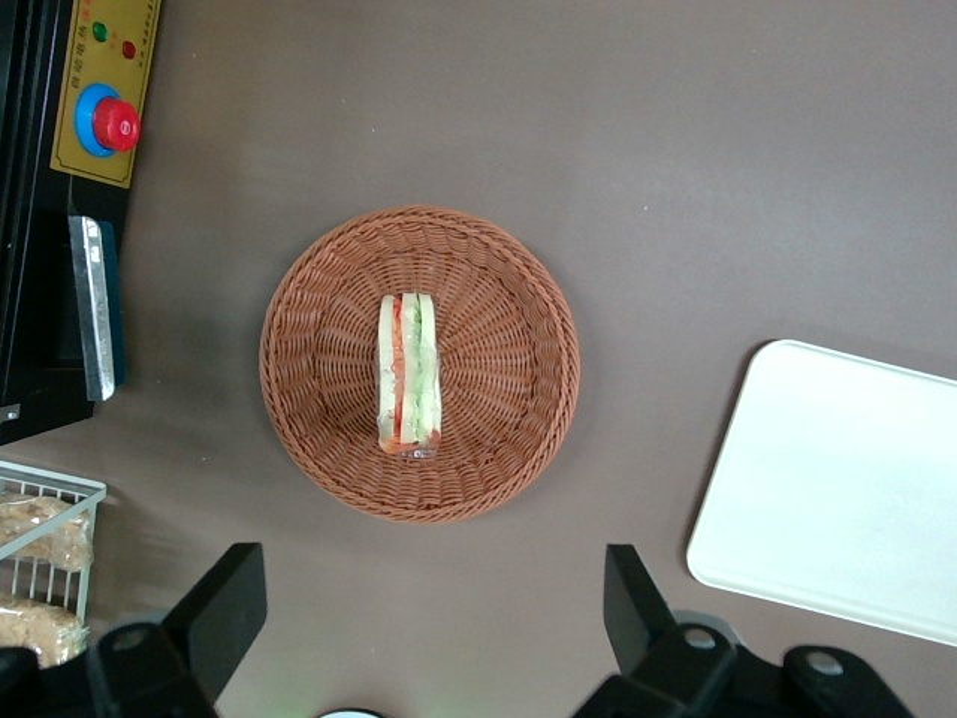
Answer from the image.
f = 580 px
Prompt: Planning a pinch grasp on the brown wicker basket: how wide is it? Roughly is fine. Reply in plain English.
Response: Side to side, the width of the brown wicker basket is about 29 centimeters.

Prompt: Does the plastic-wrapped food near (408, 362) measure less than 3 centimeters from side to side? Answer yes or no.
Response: No

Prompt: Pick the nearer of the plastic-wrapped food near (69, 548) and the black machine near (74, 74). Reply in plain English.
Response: When the plastic-wrapped food near (69, 548) and the black machine near (74, 74) are compared by distance to the camera, the closer is the black machine.

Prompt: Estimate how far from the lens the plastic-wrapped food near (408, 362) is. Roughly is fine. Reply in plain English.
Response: The range from the camera to the plastic-wrapped food near (408, 362) is 49 centimeters.

